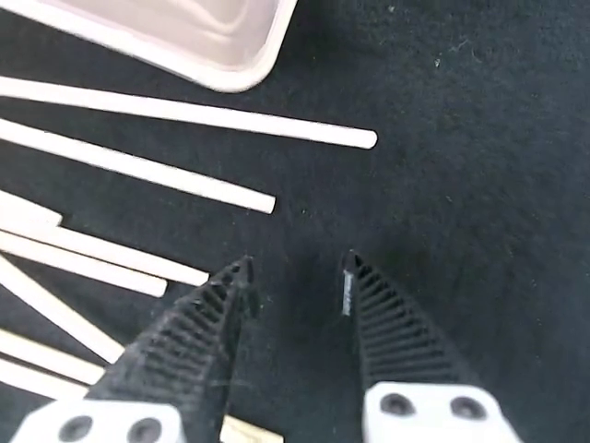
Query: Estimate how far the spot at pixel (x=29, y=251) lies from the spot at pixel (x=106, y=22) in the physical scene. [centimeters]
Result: roughly 9 centimeters
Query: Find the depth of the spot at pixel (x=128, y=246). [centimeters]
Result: 15 centimeters, roughly.
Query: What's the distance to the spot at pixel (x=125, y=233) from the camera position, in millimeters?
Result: Maybe 150 millimeters.
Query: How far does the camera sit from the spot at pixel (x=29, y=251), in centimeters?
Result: About 14 centimeters from the camera.
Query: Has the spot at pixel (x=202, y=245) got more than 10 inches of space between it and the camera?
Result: Nope
